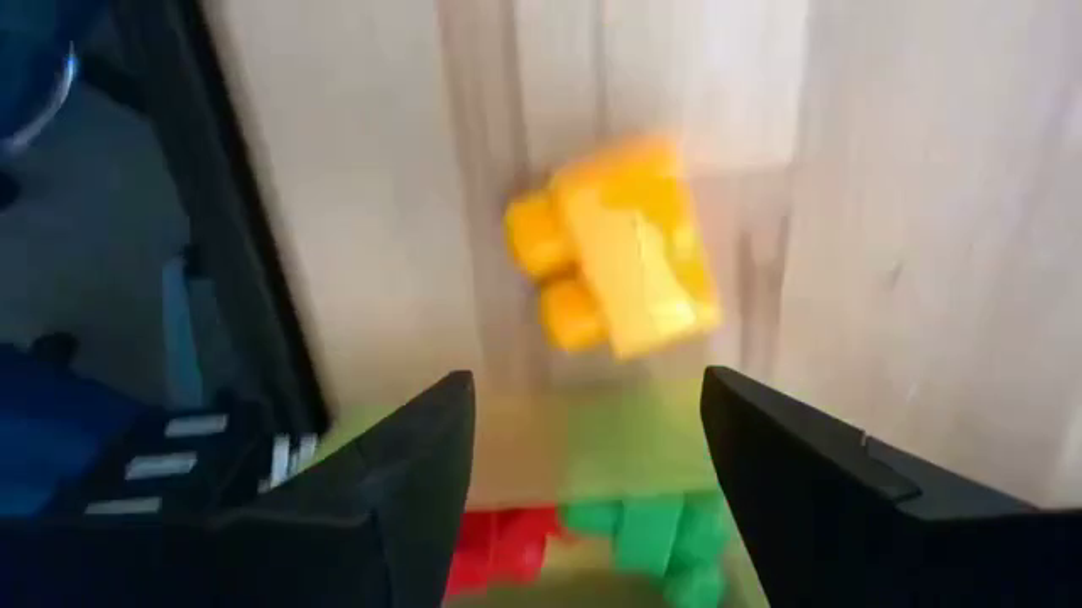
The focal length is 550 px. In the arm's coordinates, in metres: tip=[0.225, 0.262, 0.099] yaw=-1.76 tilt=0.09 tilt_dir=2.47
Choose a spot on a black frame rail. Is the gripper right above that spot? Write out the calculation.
Black frame rail: at (235, 254)
Where the gripper would land: (581, 266)
Gap right in the picture ≈ -0.124 m
Gap up in the picture ≈ -0.004 m
Picture right, in the arm's axes = (cos(yaw), sin(yaw)) = (cos(-1.76), sin(-1.76)) = (-0.188, -0.982)
Picture up, in the arm's axes = (-sin(yaw), cos(yaw)) = (0.982, -0.188)
Move = gap right × picture right + gap up × picture up = -0.124 × (-0.188, -0.982) + (-0.004) × (0.982, -0.188) = (0.019, 0.123) m
Goal = tip + move = (0.225, 0.262) + (0.019, 0.123) = (0.244, 0.385) m
Length of the move = √(0.019² + 0.123²) = 0.124 m
Lined up (within 0.02 m)? 0.124 ≥ 0.02, so no
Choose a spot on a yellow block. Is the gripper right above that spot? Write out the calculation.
Yellow block: at (619, 245)
Where the gripper would land: (581, 266)
Gap right in the picture ≈ 0.011 m
Gap up in the picture ≈ 0.006 m
Picture right, in the arm's axes = (cos(yaw), sin(yaw)) = (cos(-1.76), sin(-1.76)) = (-0.188, -0.982)
Picture up, in the arm's axes = (-sin(yaw), cos(yaw)) = (0.982, -0.188)
Move = gap right × picture right + gap up × picture up = 0.011 × (-0.188, -0.982) + 0.006 × (0.982, -0.188) = (0.004, -0.012) m
Goal = tip + move = (0.225, 0.262) + (0.004, -0.012) = (0.229, 0.250) m
Length of the move = √(0.004² + (-0.012)²) = 0.013 m
Lined up (within 0.02 m)? 0.013 < 0.02, so yes
